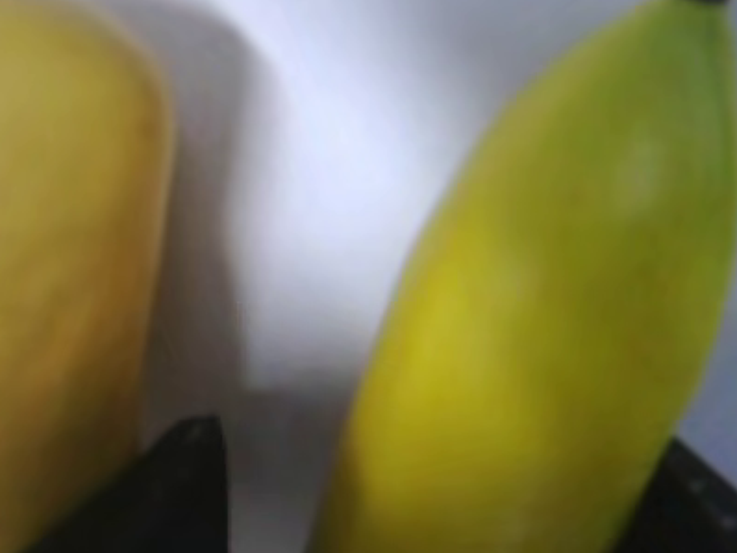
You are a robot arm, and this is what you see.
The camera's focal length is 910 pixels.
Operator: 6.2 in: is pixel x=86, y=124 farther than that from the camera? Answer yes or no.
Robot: No.
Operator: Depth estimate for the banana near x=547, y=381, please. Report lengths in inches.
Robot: 3.4 in.
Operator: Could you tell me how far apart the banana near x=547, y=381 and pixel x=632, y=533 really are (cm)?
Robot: 3.6 cm.
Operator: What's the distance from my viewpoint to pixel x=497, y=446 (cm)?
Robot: 8.9 cm.
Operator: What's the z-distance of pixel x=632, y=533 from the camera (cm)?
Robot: 11.0 cm.
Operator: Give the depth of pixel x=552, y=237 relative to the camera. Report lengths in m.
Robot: 0.081 m.
